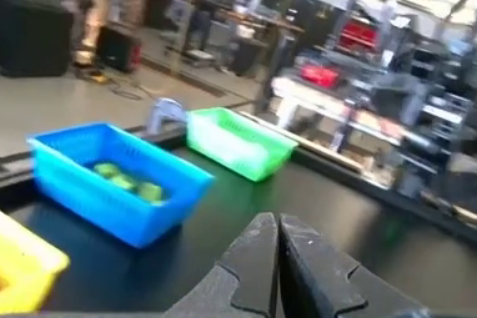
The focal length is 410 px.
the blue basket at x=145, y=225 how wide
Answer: 0.163 metres
